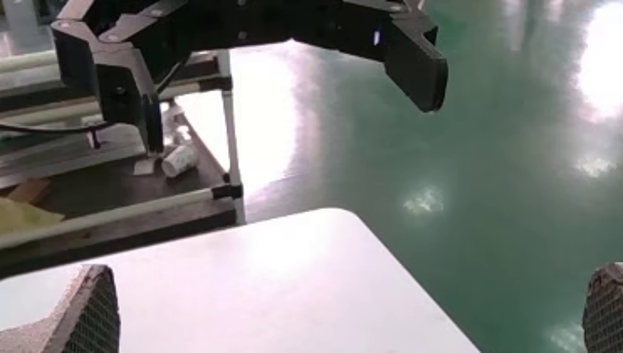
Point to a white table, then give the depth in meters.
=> [256, 325], 0.97 m
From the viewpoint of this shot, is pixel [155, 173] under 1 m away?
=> No.
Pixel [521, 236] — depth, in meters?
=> Approximately 2.68 m.
